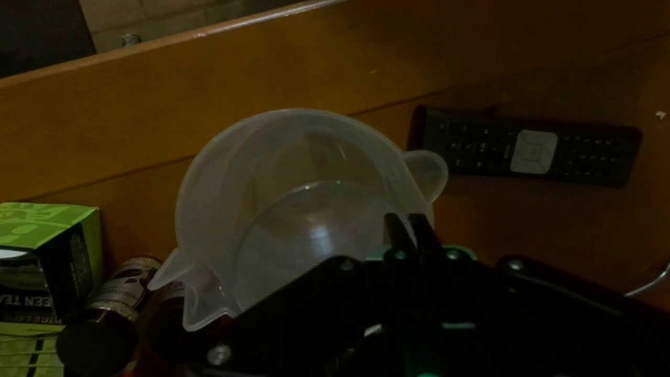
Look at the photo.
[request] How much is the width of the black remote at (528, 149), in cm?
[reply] 4.4 cm
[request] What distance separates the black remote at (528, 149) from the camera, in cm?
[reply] 29.7 cm
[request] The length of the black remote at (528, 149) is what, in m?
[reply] 0.186 m
